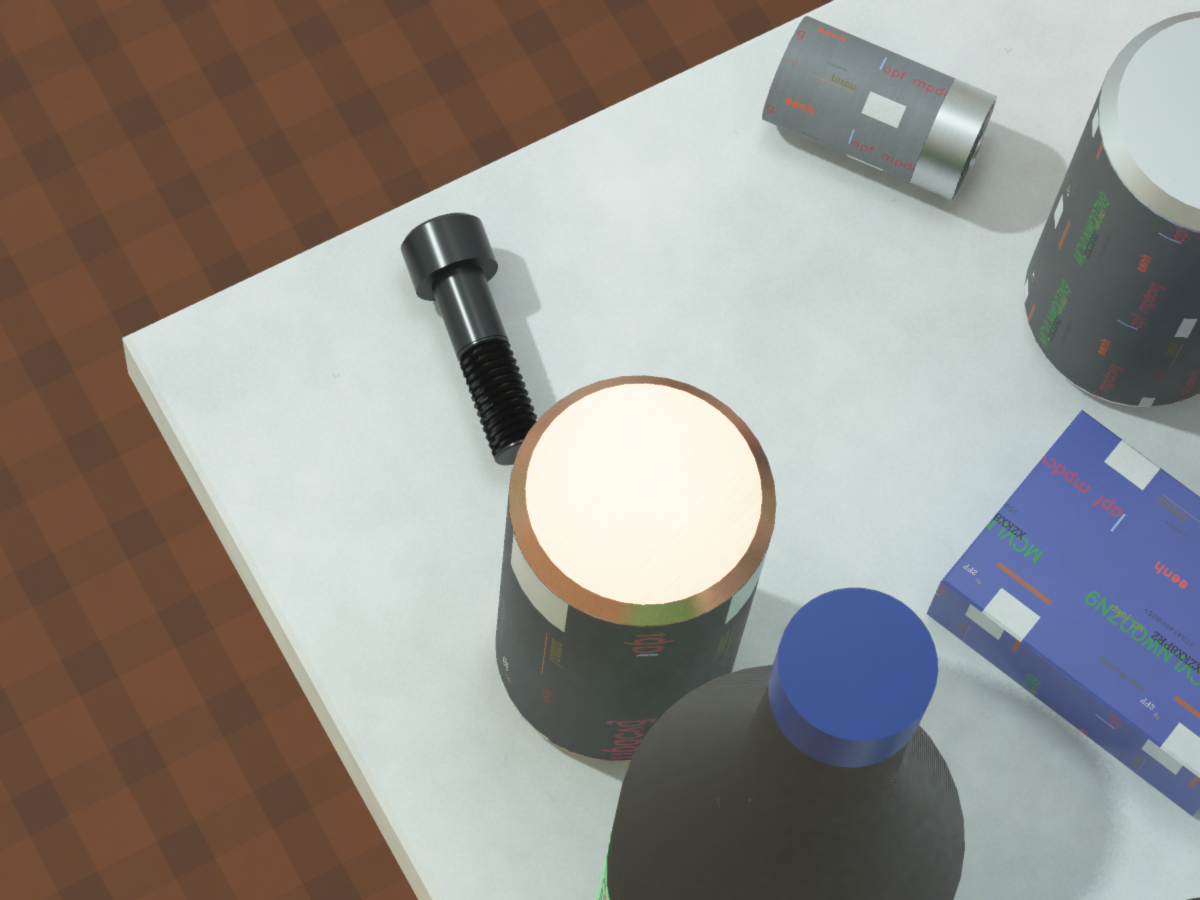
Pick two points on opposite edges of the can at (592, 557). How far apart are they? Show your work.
Real span ~ 6.5 cm
Edges: (505, 532), (751, 603)
Span in the image = sqrt((751 - 505)**2 + (603 - 532)**2) = 256 px
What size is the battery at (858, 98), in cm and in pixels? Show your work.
Real span ~ 6.3 cm
Edges: (779, 65), (979, 150)
Span in the image = sqrt((979 - 779)**2 + (150 - 65)**2) = 217 px
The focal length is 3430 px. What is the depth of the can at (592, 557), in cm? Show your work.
Distance = focal length * real span / span in the image = 3430 * 6.5 / 256 = 87.1 cm
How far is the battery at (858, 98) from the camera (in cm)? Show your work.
Distance = focal length * real span / span in the image = 3430 * 6.3 / 217 = 99.6 cm
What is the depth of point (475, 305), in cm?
96.7
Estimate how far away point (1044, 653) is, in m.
0.929
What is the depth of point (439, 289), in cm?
97.2
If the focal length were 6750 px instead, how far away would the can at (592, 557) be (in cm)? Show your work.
Distance = focal length * real span / span in the image = 6750 * 6.5 / 256 = 171.4 cm
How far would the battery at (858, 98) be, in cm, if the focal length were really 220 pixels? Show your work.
Distance = focal length * real span / span in the image = 220 * 6.3 / 217 = 6.4 cm
